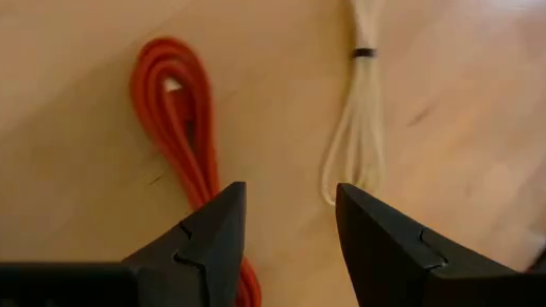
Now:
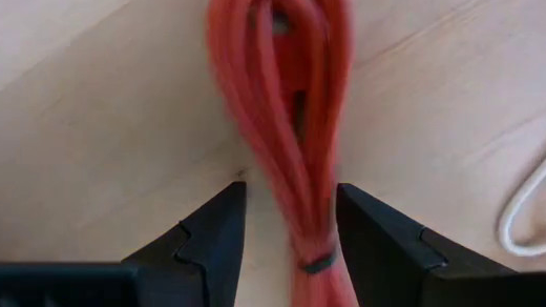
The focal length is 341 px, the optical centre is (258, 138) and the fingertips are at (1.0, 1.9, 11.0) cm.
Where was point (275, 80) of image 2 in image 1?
[171, 114]
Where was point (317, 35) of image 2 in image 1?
[191, 88]
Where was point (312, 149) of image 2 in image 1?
[201, 153]
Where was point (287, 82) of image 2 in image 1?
[178, 116]
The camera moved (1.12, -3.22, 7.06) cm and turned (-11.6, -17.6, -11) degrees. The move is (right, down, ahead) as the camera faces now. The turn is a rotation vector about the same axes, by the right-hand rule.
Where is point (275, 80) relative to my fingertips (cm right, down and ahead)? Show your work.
Match in image 1: (171, 114)
Lens distortion: small
Without the rotation = (171, 114) rotated by (11.6, 17.6, 11) degrees = (289, 38)
Disparity in y = 38 - 80 = -42 px
Pixels from centre = 38 - 138 = -100 px
Depth = (focal length * move down - pixels from centre * move ahead) / disparity = (341 * (-3.22) - (-100) * 7.06) / (-42) = (-1098.02 - (-706)) / (-42) = -392.02 / (-42) = 9.3 cm
Right of the camera = (x - centre x) * depth / focal length = (275 - 258) * 9.3 / 341 = 0.5 cm
Down from the camera = (y - centre y) * depth / focal length = (80 - 138) * 9.3 / 341 = -1.6 cm
From the fingertips = (right, down, depth) - fingertips = (0.5, -1.6, 9.3) - (1.0, 1.9, 11.0) = (-0.5, -3.5, -1.7) cm
Is that point where the fingertips would close? no
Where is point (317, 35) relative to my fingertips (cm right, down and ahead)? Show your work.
Match in image 1: (191, 88)
Lens distortion: small
Without the rotation = (191, 88) rotated by (11.6, 17.6, 11) degrees = (314, 13)
Disparity in y = 13 - 35 = -22 px
Pixels from centre = 13 - 138 = -125 px
Depth = (focal length * move down - pixels from centre * move ahead) / disparity = (341 * (-3.22) - (-125) * 7.06) / (-22) = (-1098.02 - (-882.5)) / (-22) = -215.52 / (-22) = 9.8 cm
Right of the camera = (x - centre x) * depth / focal length = (317 - 258) * 9.8 / 341 = 1.7 cm
Down from the camera = (y - centre y) * depth / focal length = (35 - 138) * 9.8 / 341 = -3.0 cm
From the fingertips = (right, down, depth) - fingertips = (1.7, -3.0, 9.8) - (1.0, 1.9, 11.0) = (0.7, -4.9, -1.2) cm
Is that point where the fingertips would close? no
